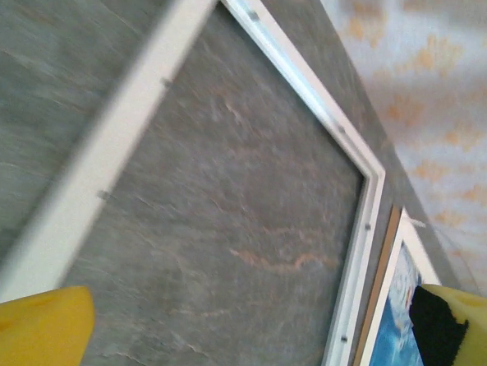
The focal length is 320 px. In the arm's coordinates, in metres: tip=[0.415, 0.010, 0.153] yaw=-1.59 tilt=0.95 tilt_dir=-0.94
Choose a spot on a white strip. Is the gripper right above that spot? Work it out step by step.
White strip: pixel (38, 263)
Going straight down, the gripper lands at: (76, 253)
Gap right in the image ≈ -0.025 m
Gap up in the image ≈ 0.001 m
Image right, in the arm's axes = (cos(yaw), sin(yaw)) = (cos(-1.59), sin(-1.59)) = (-0.019, -1.000)
Image up, in the arm's axes = (-sin(yaw), cos(yaw)) = (1.000, -0.019)
Move = gap right × image right + gap up × image up = -0.025 × (-0.019, -1.000) + 0.001 × (1.000, -0.019) = (0.001, 0.025) m
Target = tip + move = (0.415, 0.010) + (0.001, 0.025) = (0.416, 0.035) m
Length of the move = √(0.001² + 0.025²) = 0.025 m
Lined up (within 0.02 m)? 0.025 ≥ 0.02, so no
